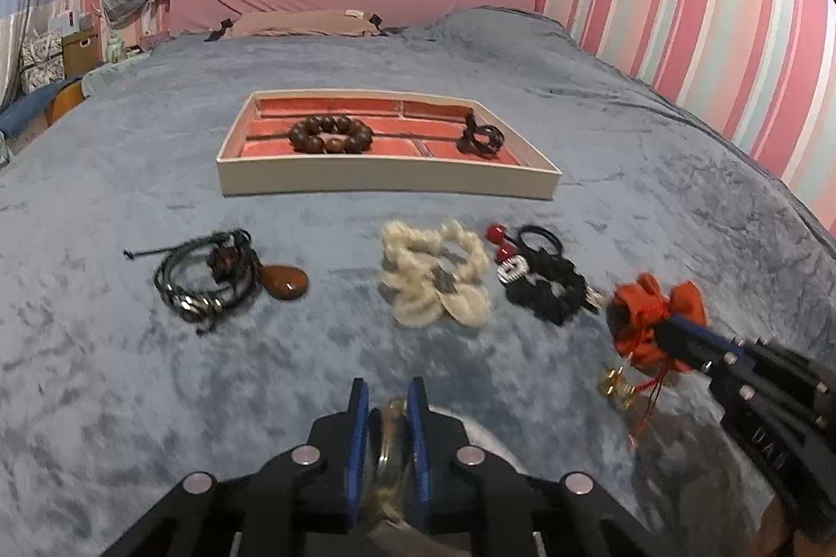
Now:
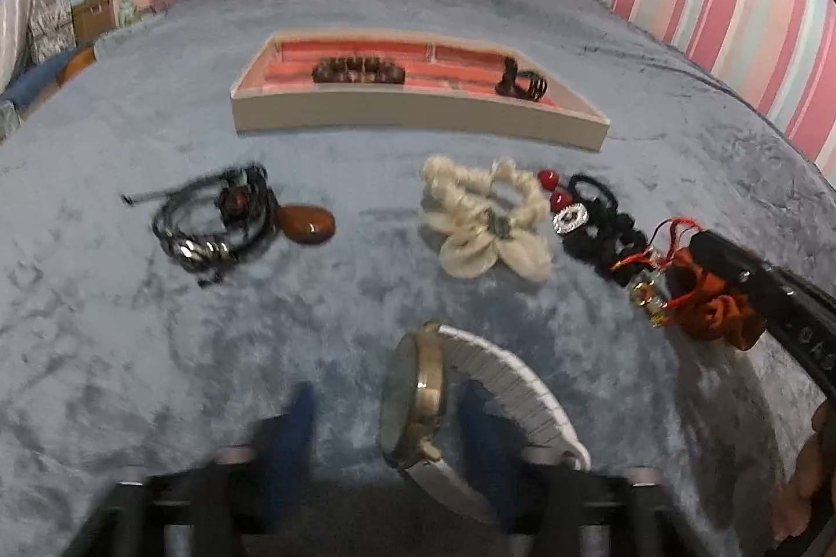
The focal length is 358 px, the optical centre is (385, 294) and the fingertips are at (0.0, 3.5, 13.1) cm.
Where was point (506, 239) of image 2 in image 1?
[450, 293]
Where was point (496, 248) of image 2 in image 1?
[441, 301]
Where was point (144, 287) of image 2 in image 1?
[149, 334]
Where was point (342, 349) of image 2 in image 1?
[314, 384]
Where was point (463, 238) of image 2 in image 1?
[412, 294]
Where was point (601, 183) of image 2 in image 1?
[549, 231]
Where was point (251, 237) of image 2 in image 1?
[239, 294]
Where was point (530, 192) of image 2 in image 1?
[474, 250]
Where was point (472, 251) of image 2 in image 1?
[421, 305]
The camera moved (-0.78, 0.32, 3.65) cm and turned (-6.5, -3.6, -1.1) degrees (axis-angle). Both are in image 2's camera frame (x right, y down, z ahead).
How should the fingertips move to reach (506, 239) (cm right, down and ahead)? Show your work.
Same point in image 1: (450, 293)
Lens distortion: too large to triangulate
Depth ≈ 16.0 cm
Right of the camera ≈ 5.7 cm
Down from the camera ≈ -2.6 cm
From the fingertips = (right, down, depth) - fingertips = (5.7, -2.6, 16.0) - (0.0, 3.5, 13.1) = (5.7, -6.1, 2.9) cm
If I closed now, would that point be between the fingertips? no
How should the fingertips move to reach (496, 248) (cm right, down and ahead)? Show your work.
Same point in image 1: (441, 301)
Lens distortion: too large to triangulate
Depth ≈ 15.6 cm
Right of the camera ≈ 5.0 cm
Down from the camera ≈ -2.1 cm
From the fingertips = (right, down, depth) - fingertips = (5.0, -2.1, 15.6) - (0.0, 3.5, 13.1) = (5.0, -5.6, 2.5) cm
If I closed now, would that point be between the fingertips? no
